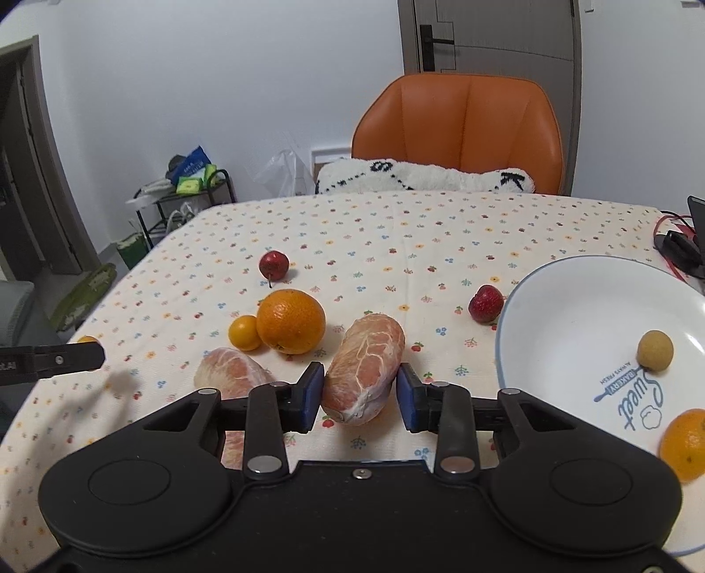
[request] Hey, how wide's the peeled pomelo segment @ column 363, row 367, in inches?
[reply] It's about 1.1 inches across.
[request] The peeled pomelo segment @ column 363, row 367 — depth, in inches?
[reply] 5.1 inches, roughly.
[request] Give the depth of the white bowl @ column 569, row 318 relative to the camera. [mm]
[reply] Estimated at 186 millimetres.
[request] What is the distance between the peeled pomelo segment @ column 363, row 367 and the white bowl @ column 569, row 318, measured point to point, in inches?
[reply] Around 5.8 inches, point to point.
